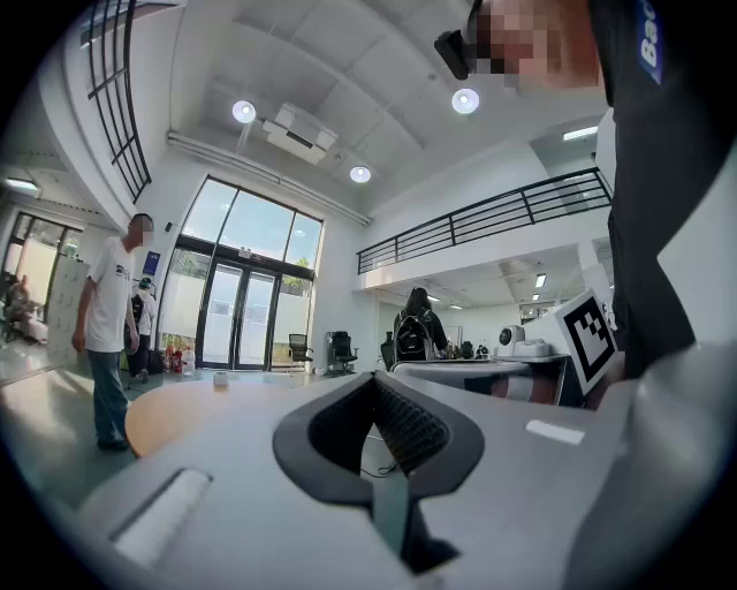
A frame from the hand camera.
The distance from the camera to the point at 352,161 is 4.2m.
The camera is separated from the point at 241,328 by 3.3m.
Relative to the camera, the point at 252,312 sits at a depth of 3.5m.
